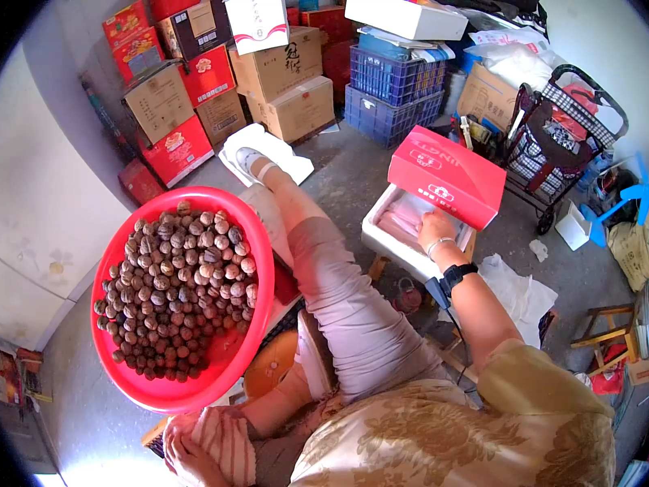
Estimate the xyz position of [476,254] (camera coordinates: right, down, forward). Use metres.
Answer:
(0.745, 0.052, 1.062)

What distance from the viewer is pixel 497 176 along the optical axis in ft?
1.650

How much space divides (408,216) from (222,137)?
1340 millimetres

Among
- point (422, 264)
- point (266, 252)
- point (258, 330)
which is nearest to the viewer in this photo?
point (258, 330)

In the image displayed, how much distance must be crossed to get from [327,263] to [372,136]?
1.041m

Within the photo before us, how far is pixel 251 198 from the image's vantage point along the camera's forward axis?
2.577ft

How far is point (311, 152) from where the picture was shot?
4.268 ft

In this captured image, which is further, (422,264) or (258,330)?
(422,264)

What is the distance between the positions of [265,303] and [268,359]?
302 mm

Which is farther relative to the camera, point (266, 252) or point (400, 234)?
point (400, 234)

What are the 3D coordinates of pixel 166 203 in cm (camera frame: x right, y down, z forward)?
(-45.2, -11.5, 60.7)

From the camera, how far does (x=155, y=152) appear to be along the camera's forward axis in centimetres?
98.3

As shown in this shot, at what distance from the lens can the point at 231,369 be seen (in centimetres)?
37.5

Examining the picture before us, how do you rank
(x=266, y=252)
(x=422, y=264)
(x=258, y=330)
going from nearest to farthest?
(x=258, y=330) < (x=266, y=252) < (x=422, y=264)

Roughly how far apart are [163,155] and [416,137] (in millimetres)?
1187

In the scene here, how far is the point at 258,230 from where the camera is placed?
502 mm

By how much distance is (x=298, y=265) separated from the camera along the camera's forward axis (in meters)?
0.569

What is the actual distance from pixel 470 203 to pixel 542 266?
3.121 ft

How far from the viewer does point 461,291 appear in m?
0.396

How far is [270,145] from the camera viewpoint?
122.3cm

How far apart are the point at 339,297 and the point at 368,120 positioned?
1104mm

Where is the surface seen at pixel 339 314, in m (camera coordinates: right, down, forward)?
(0.028, 0.141, 0.481)

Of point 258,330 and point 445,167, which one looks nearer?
point 258,330
